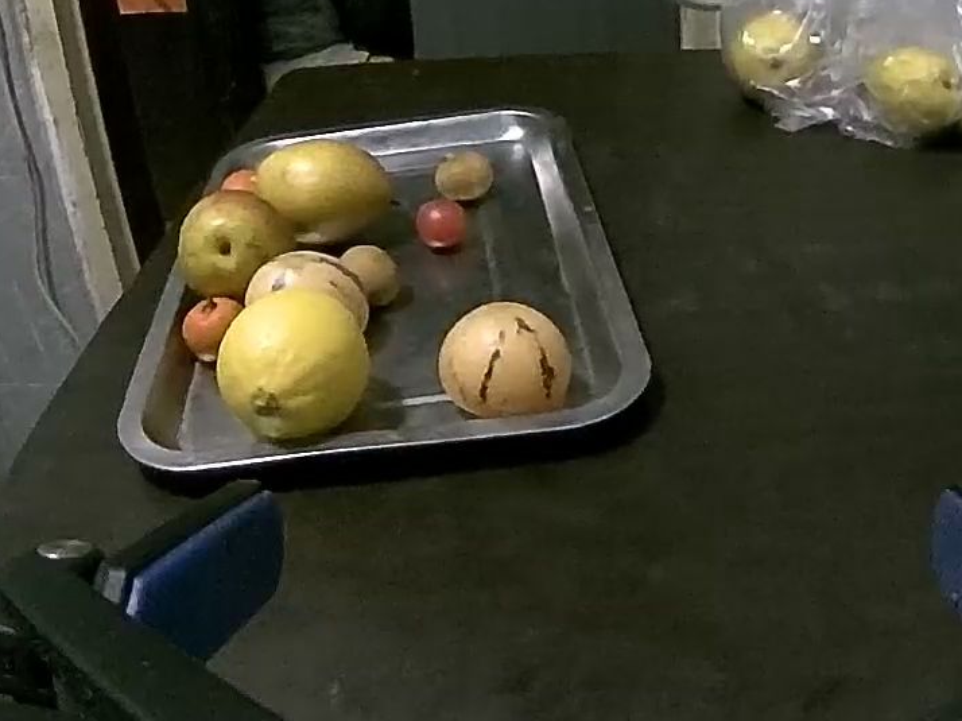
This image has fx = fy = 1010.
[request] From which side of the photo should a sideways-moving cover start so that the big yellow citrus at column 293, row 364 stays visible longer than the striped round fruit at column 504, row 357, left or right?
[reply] right
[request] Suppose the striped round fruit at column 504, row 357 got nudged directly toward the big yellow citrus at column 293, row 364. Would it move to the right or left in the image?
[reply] left
